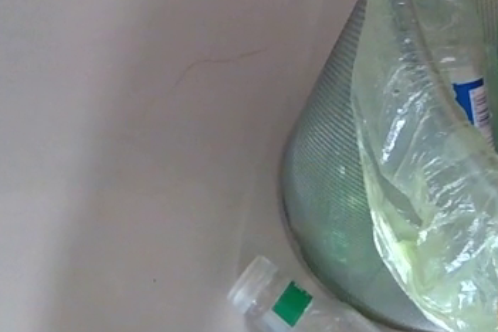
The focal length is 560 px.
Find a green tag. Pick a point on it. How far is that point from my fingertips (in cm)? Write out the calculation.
Where the fingertips would meet: pixel (239, 293), depth: about 9.4 cm
Green tag: pixel (294, 300), depth: about 38.3 cm
Ahead = object depth - fingertip depth = 38.3 - 9.4 = 28.9 cm
Right of the fingertips: about 4.2 cm
Down from the fingertips: about 11.3 cm
Total distance = sqrt(ahead^2 + right^2 + down^2) = sqrt(28.9^2 + 4.2^2 + 11.3^2) = 31.3 cm
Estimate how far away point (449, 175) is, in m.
0.18
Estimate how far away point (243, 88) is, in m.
0.49
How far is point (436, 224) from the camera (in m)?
0.18
